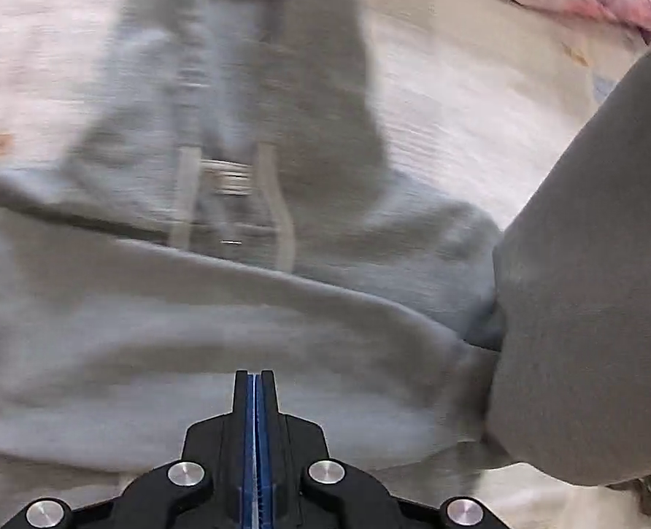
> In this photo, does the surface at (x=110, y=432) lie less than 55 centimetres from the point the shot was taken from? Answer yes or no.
yes
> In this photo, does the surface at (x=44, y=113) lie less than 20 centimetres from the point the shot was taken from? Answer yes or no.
no
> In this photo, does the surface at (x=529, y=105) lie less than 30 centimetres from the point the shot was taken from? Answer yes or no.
no
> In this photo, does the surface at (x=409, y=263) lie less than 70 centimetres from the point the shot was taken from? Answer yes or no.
yes
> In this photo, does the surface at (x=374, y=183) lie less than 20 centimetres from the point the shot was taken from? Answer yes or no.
no
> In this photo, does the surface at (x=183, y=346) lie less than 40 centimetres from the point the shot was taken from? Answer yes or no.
yes
